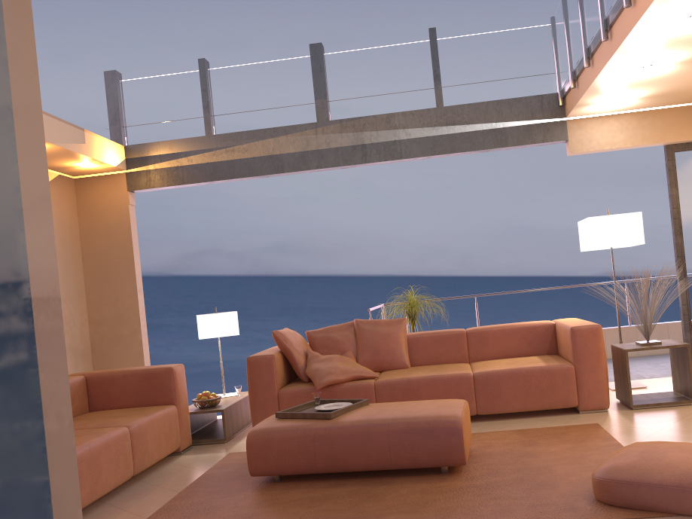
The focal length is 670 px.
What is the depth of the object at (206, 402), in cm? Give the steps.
Edges: (192, 402), (221, 399)
Actual size ≈ 23.2 cm
Size in pixels = √((221 - 192)² + (402 - 399)²) = 29 px
Distance from the camera = focal length × actual size / size in pixels = 670 × 23.2 / 29 = 536.0 cm
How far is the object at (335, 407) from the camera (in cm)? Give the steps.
Edges: (314, 409), (353, 404)
Actual size ≈ 24.5 cm
Size in pixels = √((353 - 314)² + (409 - 404)²) = 39 px
Distance from the camera = focal length × actual size / size in pixels = 670 × 24.5 / 39 = 420.9 cm
